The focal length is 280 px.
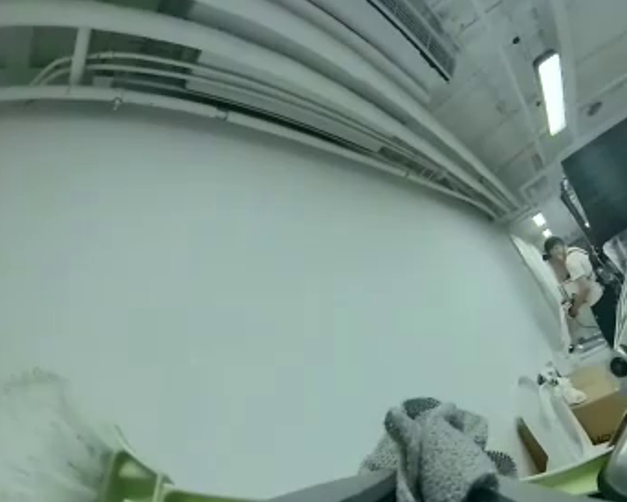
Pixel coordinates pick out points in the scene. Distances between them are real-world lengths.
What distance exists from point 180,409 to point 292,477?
289 millimetres

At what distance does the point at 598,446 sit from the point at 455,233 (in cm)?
187.8

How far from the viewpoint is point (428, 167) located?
2.170 m

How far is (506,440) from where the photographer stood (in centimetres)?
87.9

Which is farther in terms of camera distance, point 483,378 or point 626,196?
point 626,196

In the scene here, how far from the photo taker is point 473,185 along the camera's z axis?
247.9cm

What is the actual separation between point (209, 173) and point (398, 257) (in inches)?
36.09

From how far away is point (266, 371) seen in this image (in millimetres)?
689

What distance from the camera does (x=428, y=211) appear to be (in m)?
2.072

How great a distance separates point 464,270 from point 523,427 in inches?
46.14

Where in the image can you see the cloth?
(431,501)

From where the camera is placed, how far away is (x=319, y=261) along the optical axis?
1.074 metres

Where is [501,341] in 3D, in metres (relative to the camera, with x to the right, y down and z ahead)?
(1.220, 0.558, 1.466)

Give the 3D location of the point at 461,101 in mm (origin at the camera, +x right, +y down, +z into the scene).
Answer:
(1037, -1255, 1975)

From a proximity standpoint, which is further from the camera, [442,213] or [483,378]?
[442,213]

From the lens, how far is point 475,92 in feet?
6.253

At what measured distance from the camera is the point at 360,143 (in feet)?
5.840

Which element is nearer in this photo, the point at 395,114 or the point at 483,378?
the point at 483,378
